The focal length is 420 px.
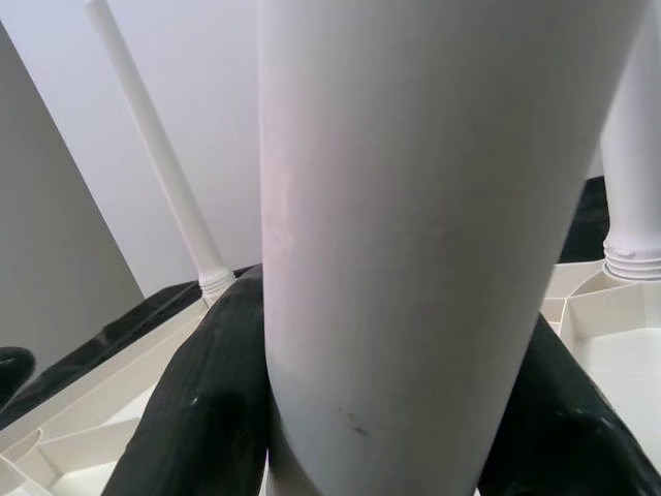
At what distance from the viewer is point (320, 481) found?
5.8 cm

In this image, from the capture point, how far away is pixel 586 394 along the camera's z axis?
2.29 inches

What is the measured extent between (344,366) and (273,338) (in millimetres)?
11

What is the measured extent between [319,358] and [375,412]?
0.034 feet

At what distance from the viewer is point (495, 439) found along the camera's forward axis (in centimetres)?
6.1

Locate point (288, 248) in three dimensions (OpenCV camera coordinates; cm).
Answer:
(-0.5, 0.1, 5.3)

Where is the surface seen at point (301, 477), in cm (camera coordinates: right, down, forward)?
(-0.4, 3.5, 6.0)

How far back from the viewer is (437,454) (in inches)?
2.23

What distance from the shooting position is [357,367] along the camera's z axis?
0.169 ft

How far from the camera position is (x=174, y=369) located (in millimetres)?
61

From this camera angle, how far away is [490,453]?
6.2 centimetres

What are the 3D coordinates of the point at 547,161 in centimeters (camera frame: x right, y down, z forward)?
(2.6, -0.9, 4.9)

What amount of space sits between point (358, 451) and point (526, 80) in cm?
5.0

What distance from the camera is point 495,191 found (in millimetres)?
49

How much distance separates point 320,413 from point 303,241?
2.3 centimetres

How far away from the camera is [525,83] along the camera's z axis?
44 mm

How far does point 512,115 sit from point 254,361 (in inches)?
1.82
